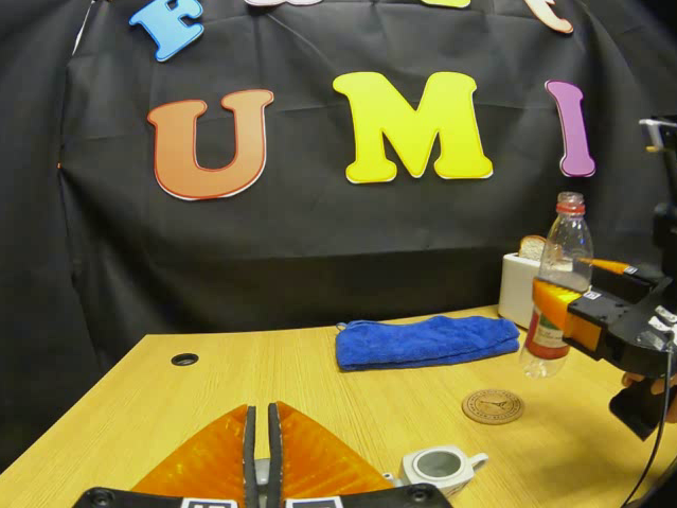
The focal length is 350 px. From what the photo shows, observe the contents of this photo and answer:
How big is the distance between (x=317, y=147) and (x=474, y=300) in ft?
1.71

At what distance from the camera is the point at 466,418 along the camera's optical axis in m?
0.36

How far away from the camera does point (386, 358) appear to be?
52.0 centimetres

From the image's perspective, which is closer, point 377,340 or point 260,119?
point 377,340

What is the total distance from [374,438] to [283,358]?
26.9cm

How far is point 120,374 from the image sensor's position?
1.462ft

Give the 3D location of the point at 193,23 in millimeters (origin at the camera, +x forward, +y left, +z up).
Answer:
(662, 343, 729)

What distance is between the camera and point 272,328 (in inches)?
28.46

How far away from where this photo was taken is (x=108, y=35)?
23.96 inches

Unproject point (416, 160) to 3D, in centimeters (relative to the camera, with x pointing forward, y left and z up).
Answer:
(69.2, -17.5, 22.4)

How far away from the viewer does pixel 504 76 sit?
26.30 inches

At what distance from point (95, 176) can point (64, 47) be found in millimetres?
522

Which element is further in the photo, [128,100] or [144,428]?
[128,100]

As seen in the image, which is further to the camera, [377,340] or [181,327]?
[181,327]

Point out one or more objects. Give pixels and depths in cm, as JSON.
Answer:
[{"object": "light wooden table", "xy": [183, 409], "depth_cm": 37.5}, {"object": "round brown coaster", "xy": [493, 405], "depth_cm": 38.1}, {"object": "small white open teapot", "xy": [440, 468], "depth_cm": 21.1}]

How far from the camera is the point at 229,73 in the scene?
0.68m

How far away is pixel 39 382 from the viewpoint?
1.535 ft

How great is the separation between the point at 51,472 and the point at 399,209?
0.76 metres
